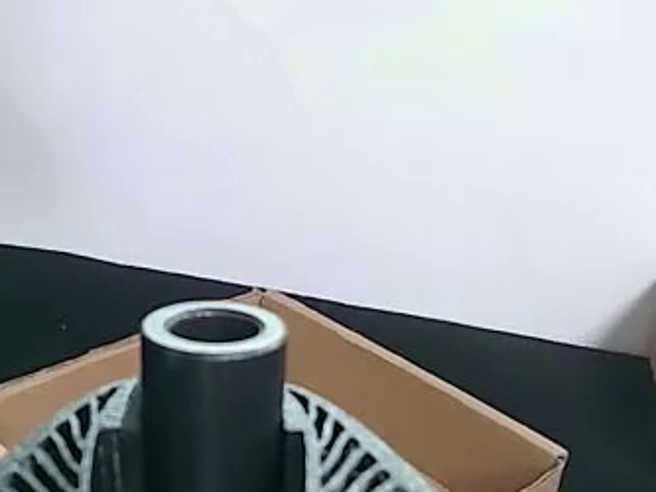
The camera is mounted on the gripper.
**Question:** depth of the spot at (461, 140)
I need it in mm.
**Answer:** roughly 452 mm

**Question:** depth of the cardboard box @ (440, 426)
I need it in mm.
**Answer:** roughly 359 mm

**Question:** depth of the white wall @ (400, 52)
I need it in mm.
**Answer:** roughly 443 mm

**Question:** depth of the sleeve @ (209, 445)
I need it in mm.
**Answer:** roughly 114 mm

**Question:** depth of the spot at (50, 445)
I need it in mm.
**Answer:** roughly 112 mm

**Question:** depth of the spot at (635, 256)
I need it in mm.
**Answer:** roughly 462 mm

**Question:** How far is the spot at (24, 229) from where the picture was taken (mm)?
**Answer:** roughly 527 mm

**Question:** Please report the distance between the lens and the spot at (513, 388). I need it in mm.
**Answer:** roughly 445 mm

